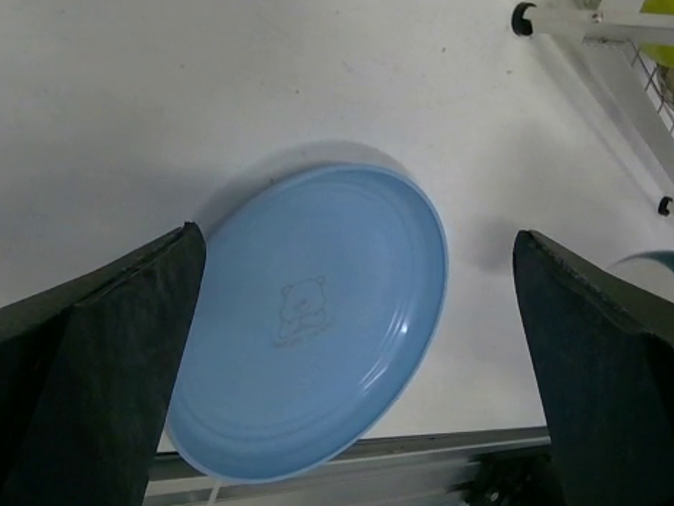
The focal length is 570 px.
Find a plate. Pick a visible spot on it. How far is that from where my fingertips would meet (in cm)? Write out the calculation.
Where the fingertips would meet: pixel (355, 238), depth ≈ 14.9 cm
Plate: pixel (320, 301), depth ≈ 35.6 cm
Ahead = object depth − fingertip depth = 35.6 − 14.9 = 20.7 cm
Right of the fingertips ≈ -3.0 cm
Down from the fingertips ≈ 6.4 cm
Straight-line distance = √(ahead² + right² + down²) = √(20.7² + (-3.0)² + 6.4²) = 21.9 cm
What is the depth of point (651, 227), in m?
0.67
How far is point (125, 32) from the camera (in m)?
0.25
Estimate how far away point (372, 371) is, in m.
0.40
